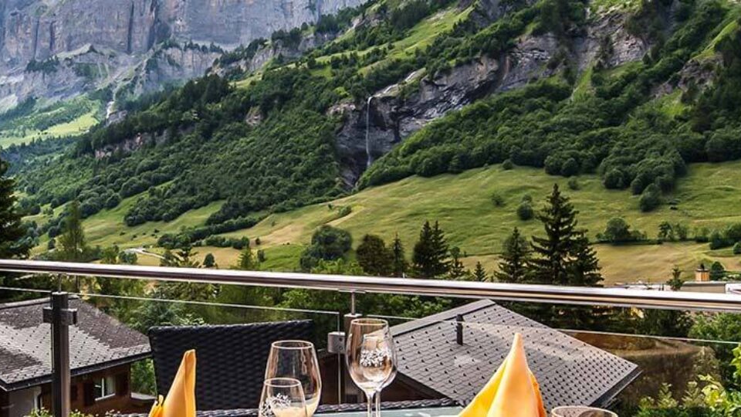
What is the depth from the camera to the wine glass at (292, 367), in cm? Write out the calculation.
Edge pixels: (308, 341), (308, 416)
Real size parallel to the image plane ≈ 12.7 cm
Apparent size = 416 − 341 = 75 px
Focal length ≈ 1120 px
Distance from the camera = focal length × real size / apparent size = 1120 × 12.7 / 75 = 189.7 cm
